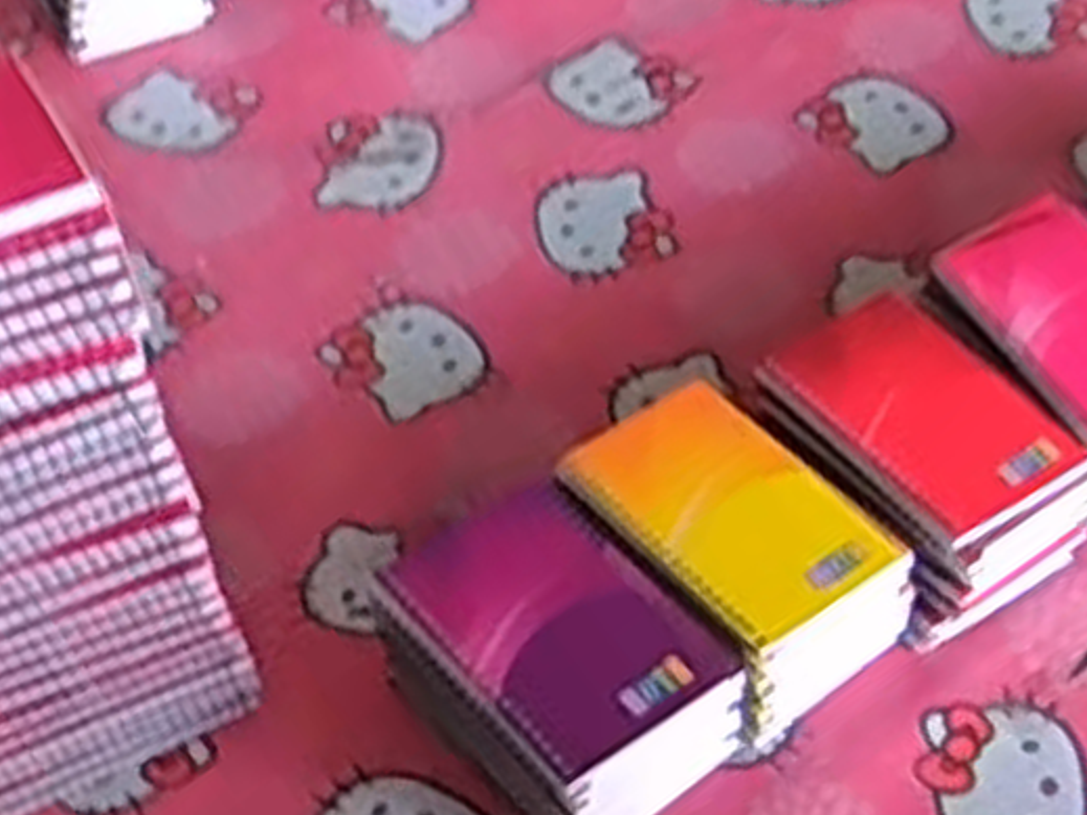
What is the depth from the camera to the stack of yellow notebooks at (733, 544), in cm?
72.9
